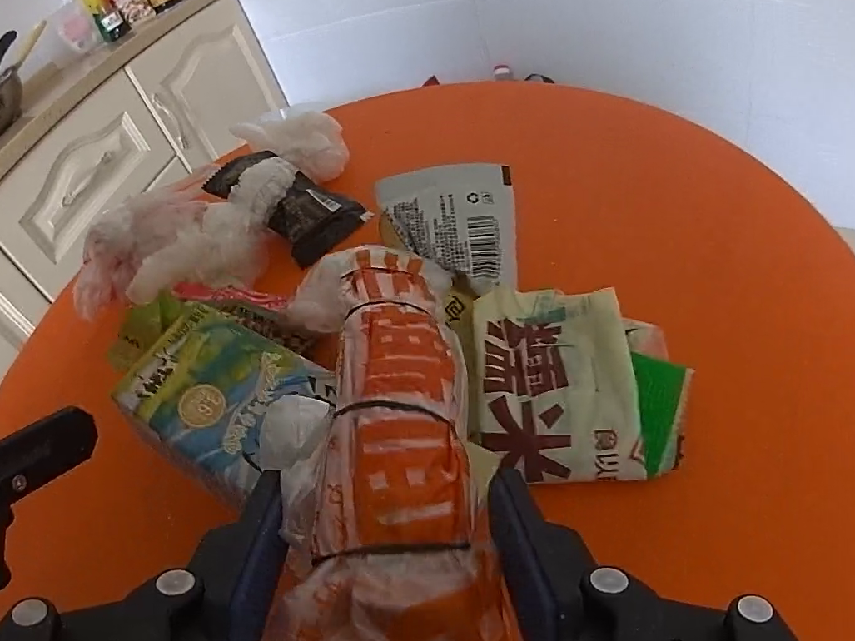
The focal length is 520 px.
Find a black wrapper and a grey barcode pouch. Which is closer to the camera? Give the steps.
Black wrapper: at (307, 211), depth ~ 25.9 cm
Grey barcode pouch: at (457, 216), depth ~ 18.7 cm
Compare the depths: 18.7 < 25.9
Answer: grey barcode pouch
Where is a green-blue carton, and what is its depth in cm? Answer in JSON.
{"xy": [207, 395], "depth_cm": 16.1}
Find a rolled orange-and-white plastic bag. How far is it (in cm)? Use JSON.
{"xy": [399, 469], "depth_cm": 10.8}
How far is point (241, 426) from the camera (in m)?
0.151
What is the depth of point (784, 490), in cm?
12.5
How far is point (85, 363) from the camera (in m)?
0.275
